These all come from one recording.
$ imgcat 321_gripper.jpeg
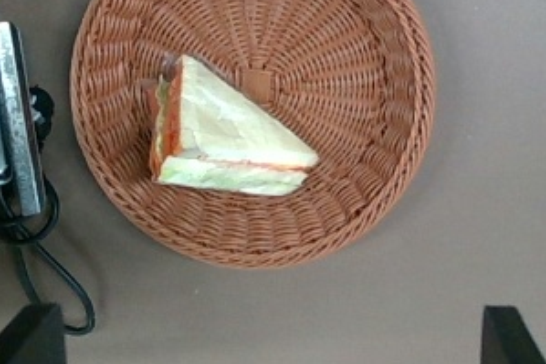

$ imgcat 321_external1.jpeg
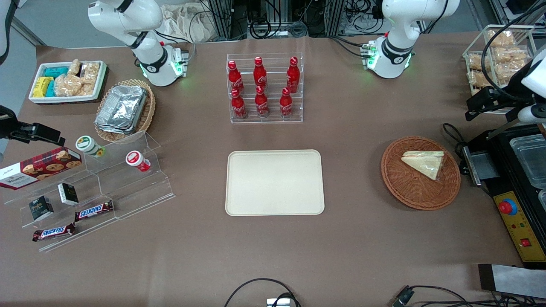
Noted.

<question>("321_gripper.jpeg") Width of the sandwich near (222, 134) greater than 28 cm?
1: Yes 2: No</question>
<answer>2</answer>
